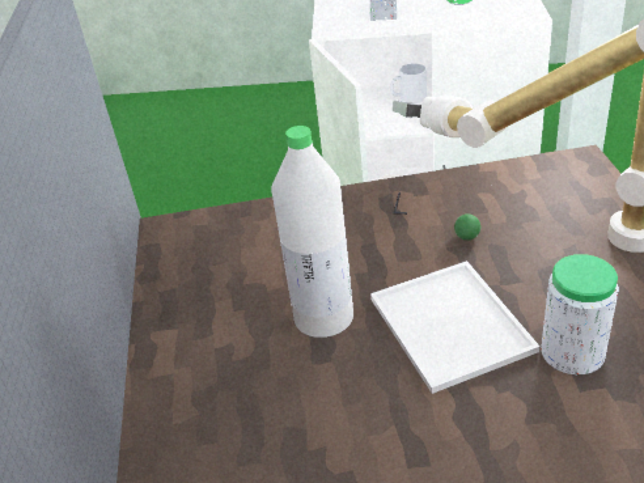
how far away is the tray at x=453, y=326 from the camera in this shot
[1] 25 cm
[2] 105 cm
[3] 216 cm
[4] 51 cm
[2] 105 cm
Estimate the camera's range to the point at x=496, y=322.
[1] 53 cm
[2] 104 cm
[2] 104 cm
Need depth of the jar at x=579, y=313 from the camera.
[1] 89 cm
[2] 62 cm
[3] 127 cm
[1] 89 cm
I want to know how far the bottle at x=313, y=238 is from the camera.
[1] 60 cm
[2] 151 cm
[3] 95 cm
[3] 95 cm
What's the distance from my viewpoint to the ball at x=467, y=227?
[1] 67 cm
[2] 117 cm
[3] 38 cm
[2] 117 cm
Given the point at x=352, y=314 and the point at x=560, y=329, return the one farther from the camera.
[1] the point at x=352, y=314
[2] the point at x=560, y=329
[1] the point at x=352, y=314
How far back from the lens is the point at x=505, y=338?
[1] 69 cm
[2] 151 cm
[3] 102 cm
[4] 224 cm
[3] 102 cm
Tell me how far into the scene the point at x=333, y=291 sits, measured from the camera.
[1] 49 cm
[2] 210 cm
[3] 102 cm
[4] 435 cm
[3] 102 cm
